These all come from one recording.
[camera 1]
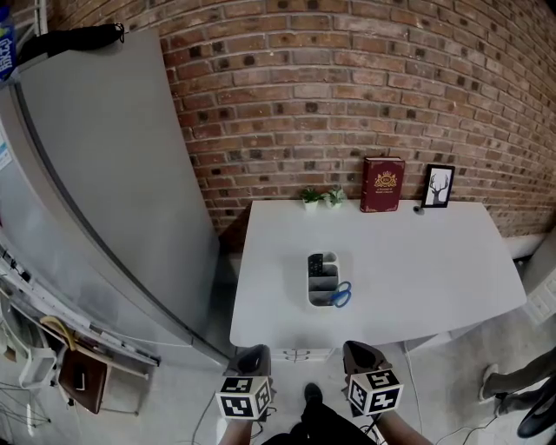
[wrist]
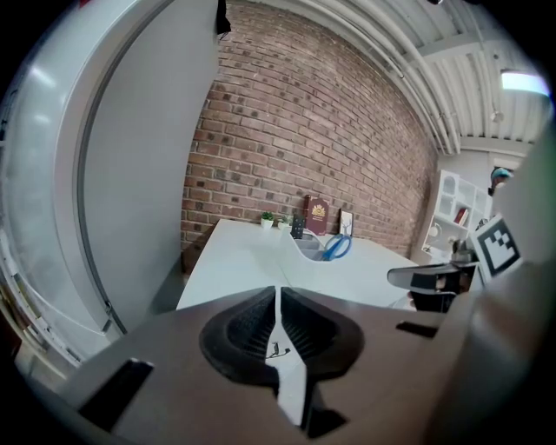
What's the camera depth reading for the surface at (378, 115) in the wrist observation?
0.792 metres
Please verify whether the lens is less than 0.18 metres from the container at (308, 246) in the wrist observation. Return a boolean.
false
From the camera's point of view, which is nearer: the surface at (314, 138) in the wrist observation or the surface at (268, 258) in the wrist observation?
the surface at (268, 258) in the wrist observation
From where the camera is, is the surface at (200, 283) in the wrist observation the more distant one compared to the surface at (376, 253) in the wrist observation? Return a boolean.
false
